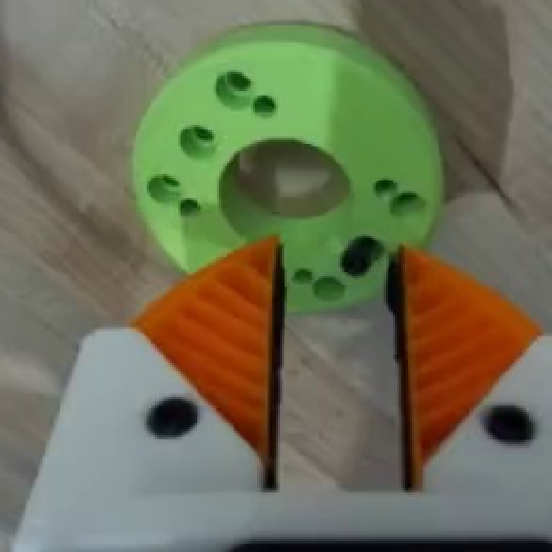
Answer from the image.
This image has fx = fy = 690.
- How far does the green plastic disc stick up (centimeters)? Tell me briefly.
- It's 2.1 cm tall.
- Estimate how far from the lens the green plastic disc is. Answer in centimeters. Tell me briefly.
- 17.5 cm from the camera.
